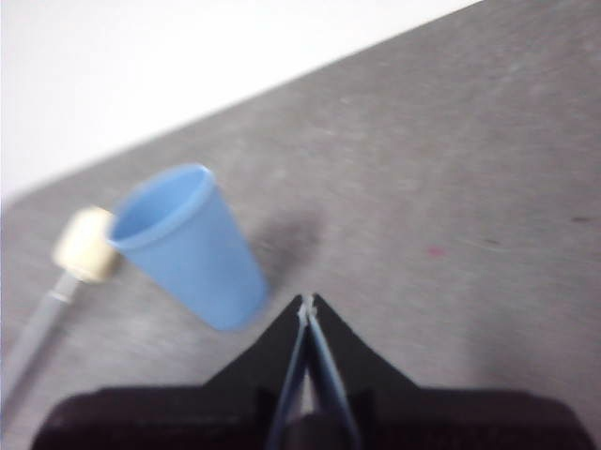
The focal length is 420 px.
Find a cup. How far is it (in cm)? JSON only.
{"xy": [174, 229], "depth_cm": 25.9}
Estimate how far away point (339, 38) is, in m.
0.70
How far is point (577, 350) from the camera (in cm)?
21.0
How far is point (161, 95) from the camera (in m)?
0.79
